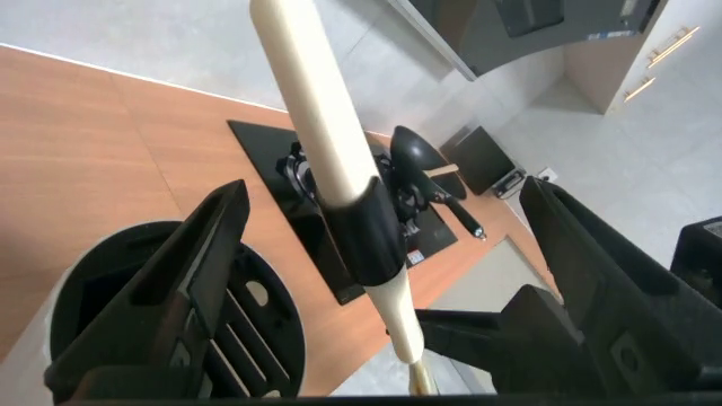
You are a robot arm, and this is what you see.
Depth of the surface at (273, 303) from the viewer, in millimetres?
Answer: 233
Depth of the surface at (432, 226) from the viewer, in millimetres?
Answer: 1086
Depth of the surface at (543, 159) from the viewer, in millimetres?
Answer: 1932
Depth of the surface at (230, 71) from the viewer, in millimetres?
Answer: 695
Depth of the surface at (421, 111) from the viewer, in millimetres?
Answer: 1369
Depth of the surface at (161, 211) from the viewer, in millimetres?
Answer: 451
